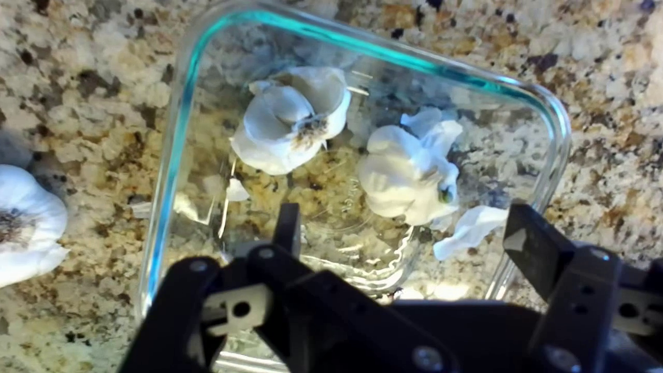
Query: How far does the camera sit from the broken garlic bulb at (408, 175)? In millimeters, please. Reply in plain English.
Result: Along the camera's viewing axis, the broken garlic bulb at (408, 175) is 178 millimeters out.
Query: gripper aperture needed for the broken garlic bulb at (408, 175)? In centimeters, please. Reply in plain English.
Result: The breadth of the broken garlic bulb at (408, 175) is about 4.7 centimeters.
